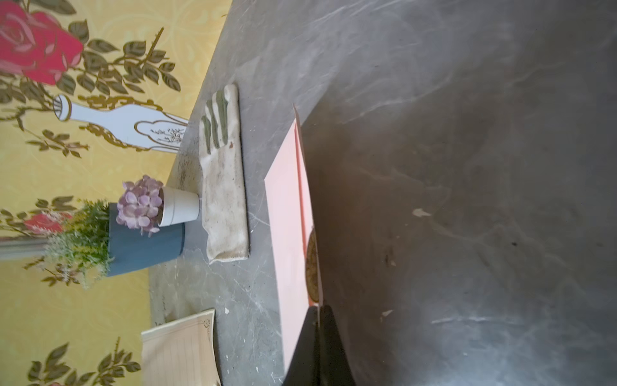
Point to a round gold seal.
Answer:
(312, 263)

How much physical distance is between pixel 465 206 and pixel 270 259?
0.197 meters

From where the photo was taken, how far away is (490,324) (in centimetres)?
11.0

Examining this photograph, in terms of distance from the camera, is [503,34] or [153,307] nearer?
[503,34]

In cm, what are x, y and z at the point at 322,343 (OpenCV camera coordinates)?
(0.2, 4.6, 7.2)

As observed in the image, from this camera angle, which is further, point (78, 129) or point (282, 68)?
point (78, 129)

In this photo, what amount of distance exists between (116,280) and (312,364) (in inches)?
39.32

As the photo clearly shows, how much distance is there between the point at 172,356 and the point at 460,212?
0.503 metres

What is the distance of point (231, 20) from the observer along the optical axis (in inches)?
14.71

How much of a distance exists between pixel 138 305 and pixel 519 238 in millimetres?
1022

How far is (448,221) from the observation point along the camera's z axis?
0.413 ft

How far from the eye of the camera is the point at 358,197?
6.66 inches

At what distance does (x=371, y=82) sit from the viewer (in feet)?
0.547

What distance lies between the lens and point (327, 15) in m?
0.205

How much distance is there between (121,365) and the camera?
66.3 centimetres

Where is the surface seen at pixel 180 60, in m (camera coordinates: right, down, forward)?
(-0.270, -0.251, 0.434)

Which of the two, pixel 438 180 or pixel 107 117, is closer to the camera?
pixel 438 180

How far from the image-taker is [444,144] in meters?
0.129
